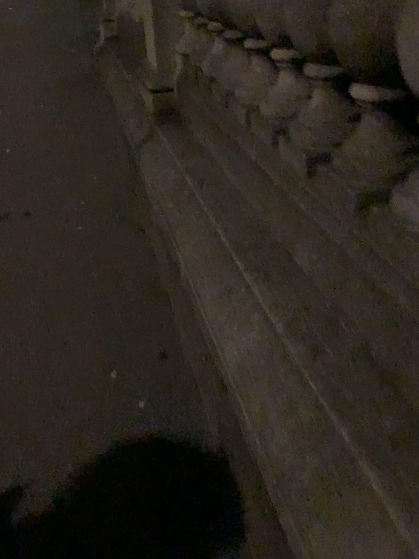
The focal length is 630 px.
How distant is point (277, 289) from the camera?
56.2 inches

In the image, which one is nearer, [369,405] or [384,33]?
[384,33]

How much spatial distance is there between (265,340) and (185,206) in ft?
2.81

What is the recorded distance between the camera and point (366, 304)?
1.13m

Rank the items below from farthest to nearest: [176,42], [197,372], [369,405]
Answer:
[176,42] > [197,372] > [369,405]

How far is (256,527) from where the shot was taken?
1.34 m

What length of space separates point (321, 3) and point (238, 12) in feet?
2.32

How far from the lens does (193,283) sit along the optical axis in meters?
1.78

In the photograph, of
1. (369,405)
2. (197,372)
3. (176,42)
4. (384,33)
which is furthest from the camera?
(176,42)

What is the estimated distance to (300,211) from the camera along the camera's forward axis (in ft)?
4.75

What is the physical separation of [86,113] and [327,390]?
3.86 meters

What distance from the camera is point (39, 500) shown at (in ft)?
5.48

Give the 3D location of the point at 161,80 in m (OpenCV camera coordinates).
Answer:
(-0.22, -0.90, 2.81)

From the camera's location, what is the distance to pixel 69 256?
2757 mm

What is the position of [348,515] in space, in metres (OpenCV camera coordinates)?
(0.20, 0.34, 0.94)

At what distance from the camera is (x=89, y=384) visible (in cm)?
204

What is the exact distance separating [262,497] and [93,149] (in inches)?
121

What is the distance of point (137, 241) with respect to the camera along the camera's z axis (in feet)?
9.28

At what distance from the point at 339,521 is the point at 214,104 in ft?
5.38

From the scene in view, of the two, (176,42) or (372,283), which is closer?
(372,283)

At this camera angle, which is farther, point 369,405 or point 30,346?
point 30,346

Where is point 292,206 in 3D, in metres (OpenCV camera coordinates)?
(0.20, -0.17, 1.50)

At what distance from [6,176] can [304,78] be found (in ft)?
8.39
